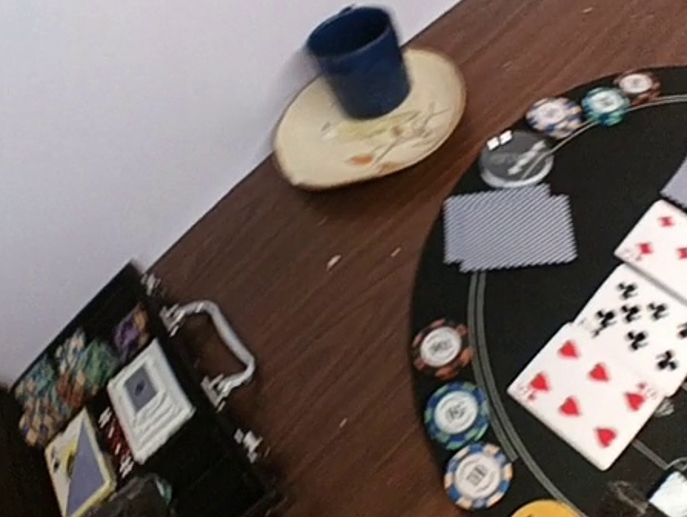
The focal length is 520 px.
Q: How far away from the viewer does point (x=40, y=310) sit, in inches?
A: Estimated at 19.1 inches.
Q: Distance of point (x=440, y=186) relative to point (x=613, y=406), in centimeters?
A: 23.7 centimeters
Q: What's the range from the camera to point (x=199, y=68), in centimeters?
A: Maybe 46.6 centimeters.
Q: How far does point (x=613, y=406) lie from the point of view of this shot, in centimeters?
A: Looks like 28.4 centimeters.
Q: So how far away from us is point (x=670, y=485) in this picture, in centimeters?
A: It's 24.1 centimeters away.
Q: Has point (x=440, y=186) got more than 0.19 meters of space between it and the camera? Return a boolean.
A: true
